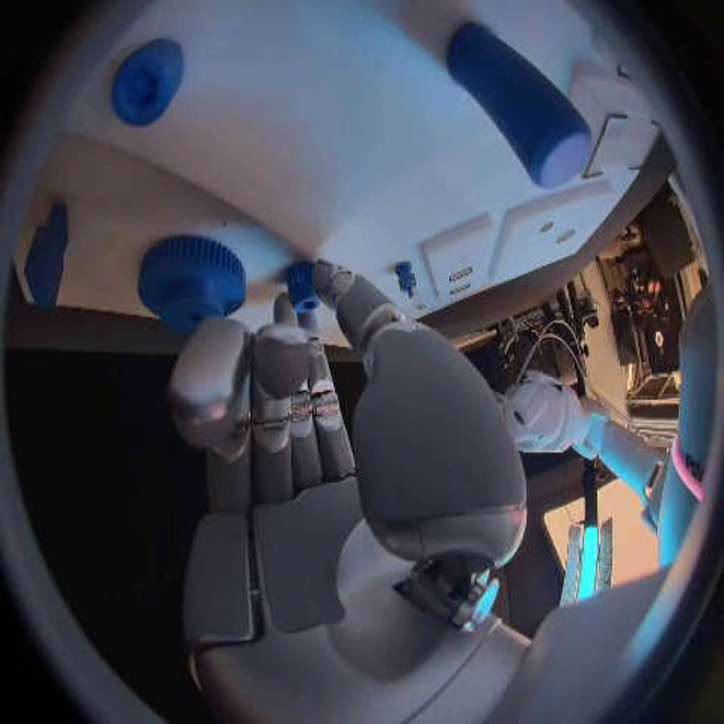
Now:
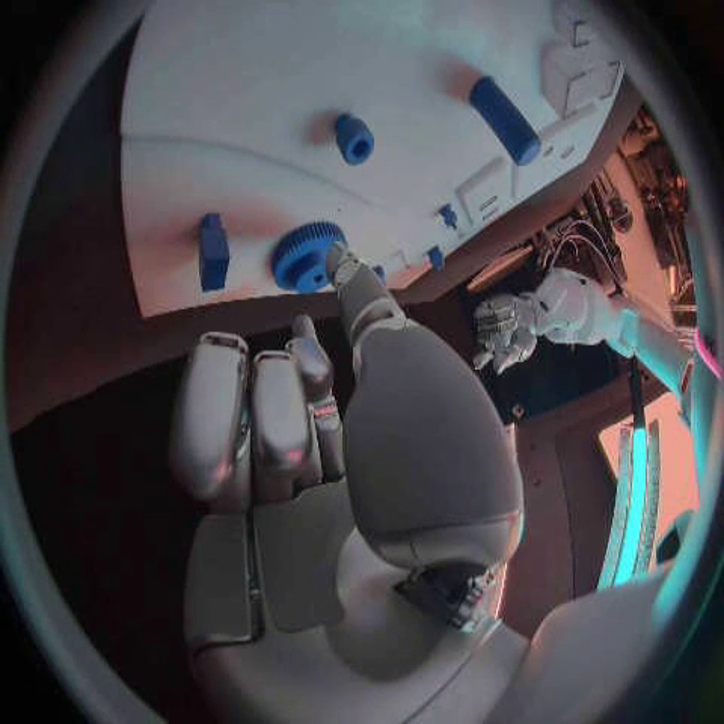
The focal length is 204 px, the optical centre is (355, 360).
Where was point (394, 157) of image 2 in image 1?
[321, 161]
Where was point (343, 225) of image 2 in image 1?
[248, 252]
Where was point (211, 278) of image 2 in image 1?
moved
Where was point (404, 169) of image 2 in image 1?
[341, 188]
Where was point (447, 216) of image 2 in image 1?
[402, 278]
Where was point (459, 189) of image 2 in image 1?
[425, 244]
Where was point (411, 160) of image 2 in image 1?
[351, 175]
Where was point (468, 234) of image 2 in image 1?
[429, 307]
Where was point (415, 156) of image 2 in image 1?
[358, 170]
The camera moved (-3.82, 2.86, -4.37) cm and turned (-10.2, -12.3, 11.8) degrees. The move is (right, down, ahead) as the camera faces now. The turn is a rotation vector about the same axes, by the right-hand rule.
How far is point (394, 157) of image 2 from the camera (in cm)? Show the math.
Match in image 1: (321, 161)
Lens distortion: too large to triangulate
Depth ~ 10.0 cm
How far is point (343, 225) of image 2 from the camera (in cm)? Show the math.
Match in image 1: (248, 252)
Lens distortion: too large to triangulate
Depth ~ 14.2 cm
